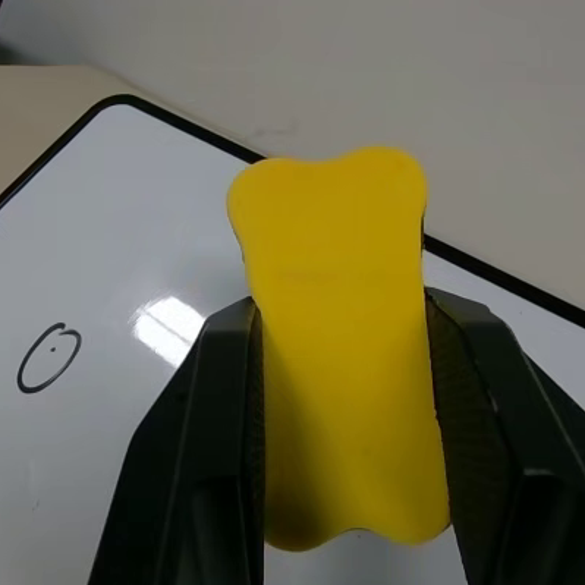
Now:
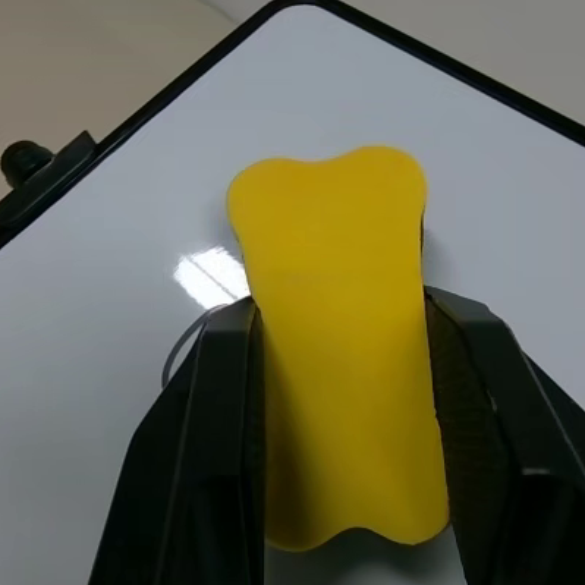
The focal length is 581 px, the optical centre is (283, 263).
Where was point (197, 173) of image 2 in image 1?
[44, 234]
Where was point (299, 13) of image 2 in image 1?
[118, 109]
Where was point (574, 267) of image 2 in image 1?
hidden
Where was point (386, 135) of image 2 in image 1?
[174, 192]
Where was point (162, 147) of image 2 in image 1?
[19, 218]
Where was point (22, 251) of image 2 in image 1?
out of view
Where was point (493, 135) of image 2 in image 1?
hidden
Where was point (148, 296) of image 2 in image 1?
[10, 325]
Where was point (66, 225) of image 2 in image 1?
out of view
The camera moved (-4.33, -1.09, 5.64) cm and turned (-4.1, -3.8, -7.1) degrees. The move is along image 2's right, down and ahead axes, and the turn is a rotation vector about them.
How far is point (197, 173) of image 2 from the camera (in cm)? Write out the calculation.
Same point in image 1: (44, 234)
Lens distortion: small
Without the rotation = (44, 234) rotated by (4.1, 3.8, 7.1) degrees = (94, 167)
Parallax in x = 94 − 197 = -103 px
Pixels from centre = 94 − 283 = -189 px
Depth = (focal length × move right − pixels from centre × move ahead) / parallax = (581 × (-4.33) − (-189) × 5.64) / (-103) = (-2515.73 − (-1065.96)) / (-103) = -1449.77 / (-103) = 14.1 cm
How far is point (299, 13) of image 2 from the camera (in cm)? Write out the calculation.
Same point in image 1: (118, 109)
Lens distortion: small
Without the rotation = (118, 109) rotated by (4.1, 3.8, 7.1) degrees = (178, 49)
Parallax in x = 178 − 299 = -121 px
Pixels from centre = 178 − 283 = -105 px
Depth = (focal length × move right − pixels from centre × move ahead) / parallax = (581 × (-4.33) − (-105) × 5.64) / (-121) = (-2515.73 − (-592.2)) / (-121) = -1923.53 / (-121) = 15.9 cm
